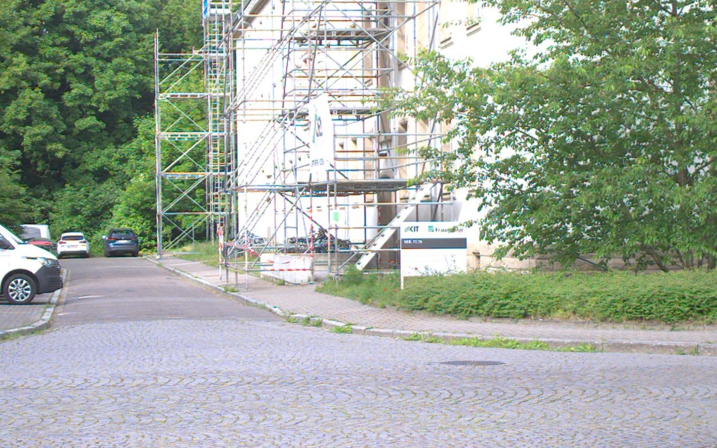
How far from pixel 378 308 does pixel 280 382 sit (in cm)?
1568

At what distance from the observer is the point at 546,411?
15.3 m

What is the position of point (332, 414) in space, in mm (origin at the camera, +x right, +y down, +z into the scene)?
(-211, 1545, 15130)

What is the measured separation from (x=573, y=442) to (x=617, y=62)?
707 inches

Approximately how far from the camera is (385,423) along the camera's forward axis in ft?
47.4

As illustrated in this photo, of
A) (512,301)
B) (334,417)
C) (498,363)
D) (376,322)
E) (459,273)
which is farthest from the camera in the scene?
(459,273)

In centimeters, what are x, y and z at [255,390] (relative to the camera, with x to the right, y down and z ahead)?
(-95, 152, 1707)

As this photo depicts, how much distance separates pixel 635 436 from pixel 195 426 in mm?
3404

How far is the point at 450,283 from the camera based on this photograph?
1201 inches

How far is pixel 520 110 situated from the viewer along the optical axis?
98.2 ft

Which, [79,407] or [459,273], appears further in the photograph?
[459,273]

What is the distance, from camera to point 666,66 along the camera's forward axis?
2823 centimetres

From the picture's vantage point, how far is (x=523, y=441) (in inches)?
521

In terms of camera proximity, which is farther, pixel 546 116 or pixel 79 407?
pixel 546 116

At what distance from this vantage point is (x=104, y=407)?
1568 centimetres

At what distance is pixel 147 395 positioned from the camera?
54.3 feet

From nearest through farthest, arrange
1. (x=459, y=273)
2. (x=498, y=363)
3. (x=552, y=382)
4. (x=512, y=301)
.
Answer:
(x=552, y=382)
(x=498, y=363)
(x=512, y=301)
(x=459, y=273)

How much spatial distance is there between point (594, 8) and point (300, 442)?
1794cm

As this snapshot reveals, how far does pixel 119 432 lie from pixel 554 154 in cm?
2171

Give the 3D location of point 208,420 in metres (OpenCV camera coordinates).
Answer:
(-1.20, 1.56, 14.82)

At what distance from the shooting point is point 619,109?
28870 mm

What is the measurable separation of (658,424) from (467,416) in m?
1.58
